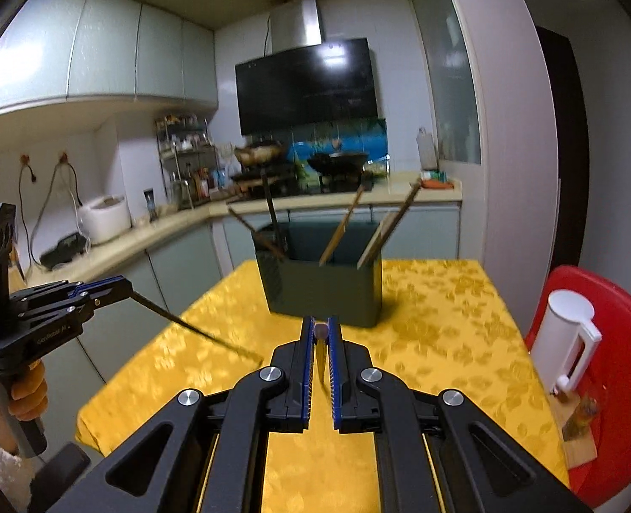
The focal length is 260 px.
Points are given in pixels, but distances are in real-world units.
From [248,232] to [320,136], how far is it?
772 millimetres

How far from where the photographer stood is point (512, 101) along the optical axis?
1.745 ft

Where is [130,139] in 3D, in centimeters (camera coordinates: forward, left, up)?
(106.9, 102.6, 64.8)

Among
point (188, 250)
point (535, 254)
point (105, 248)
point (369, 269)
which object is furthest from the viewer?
point (188, 250)

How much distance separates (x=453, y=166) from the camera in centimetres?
104.0

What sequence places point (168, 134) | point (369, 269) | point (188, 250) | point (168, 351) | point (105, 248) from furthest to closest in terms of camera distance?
point (168, 134) > point (188, 250) > point (105, 248) > point (168, 351) > point (369, 269)

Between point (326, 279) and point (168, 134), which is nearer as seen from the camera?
point (326, 279)

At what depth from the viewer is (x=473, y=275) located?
0.52 meters

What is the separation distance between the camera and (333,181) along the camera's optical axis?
137.7 centimetres

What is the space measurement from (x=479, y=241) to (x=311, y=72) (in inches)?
49.79

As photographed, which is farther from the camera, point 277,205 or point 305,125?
point 305,125

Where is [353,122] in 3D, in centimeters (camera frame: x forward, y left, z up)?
(143.3, -22.5, 81.7)

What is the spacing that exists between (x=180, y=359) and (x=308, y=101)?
1440 millimetres

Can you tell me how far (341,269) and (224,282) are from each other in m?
0.39

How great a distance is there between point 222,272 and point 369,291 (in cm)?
116.0

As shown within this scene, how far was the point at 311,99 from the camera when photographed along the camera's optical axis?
131.5cm

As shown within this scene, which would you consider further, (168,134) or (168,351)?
(168,134)

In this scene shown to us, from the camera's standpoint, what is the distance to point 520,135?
56.8 centimetres

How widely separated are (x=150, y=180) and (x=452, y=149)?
1629 millimetres

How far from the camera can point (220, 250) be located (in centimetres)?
133.1

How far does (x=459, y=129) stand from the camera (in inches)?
34.83

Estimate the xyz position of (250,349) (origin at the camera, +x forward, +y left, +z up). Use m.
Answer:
(0.400, 0.106, -0.151)

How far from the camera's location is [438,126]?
4.128 feet
